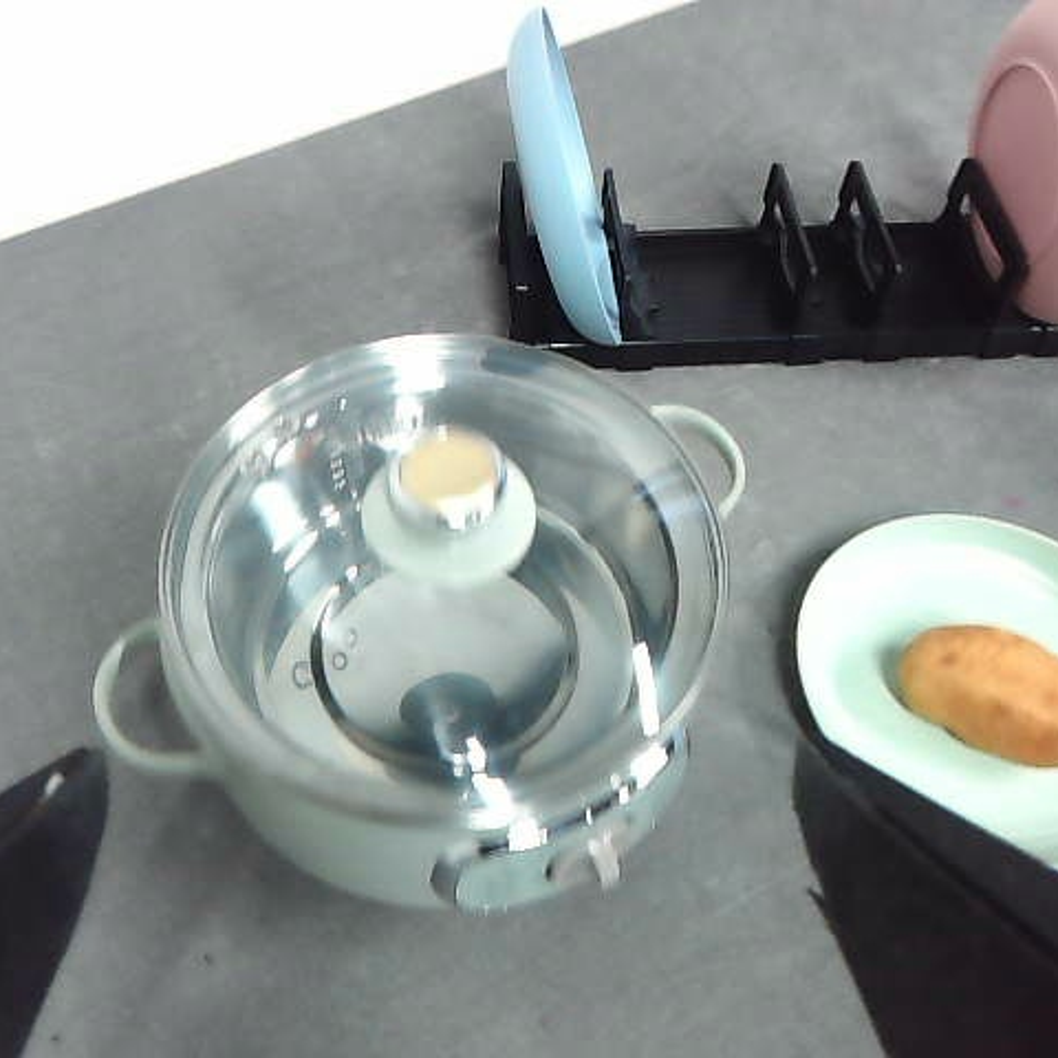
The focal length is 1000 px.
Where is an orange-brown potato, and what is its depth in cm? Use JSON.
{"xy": [1001, 695], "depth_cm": 49.2}
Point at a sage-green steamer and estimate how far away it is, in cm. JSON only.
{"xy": [296, 834], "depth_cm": 42.0}
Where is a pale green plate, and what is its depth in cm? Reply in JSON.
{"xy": [878, 607], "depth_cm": 57.7}
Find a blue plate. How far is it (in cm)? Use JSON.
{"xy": [560, 164], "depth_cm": 52.4}
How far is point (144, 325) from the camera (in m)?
0.70
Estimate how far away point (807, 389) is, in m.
0.67
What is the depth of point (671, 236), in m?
0.73
